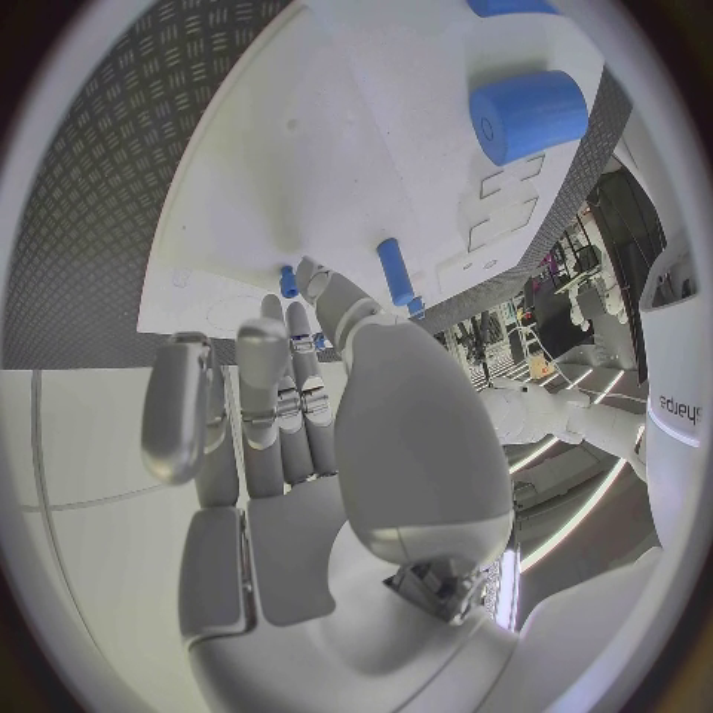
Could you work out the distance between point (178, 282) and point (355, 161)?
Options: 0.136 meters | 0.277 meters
0.136 meters
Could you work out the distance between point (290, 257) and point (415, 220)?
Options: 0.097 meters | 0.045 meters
0.097 meters
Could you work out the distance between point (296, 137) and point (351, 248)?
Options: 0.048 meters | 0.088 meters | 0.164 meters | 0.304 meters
0.088 meters
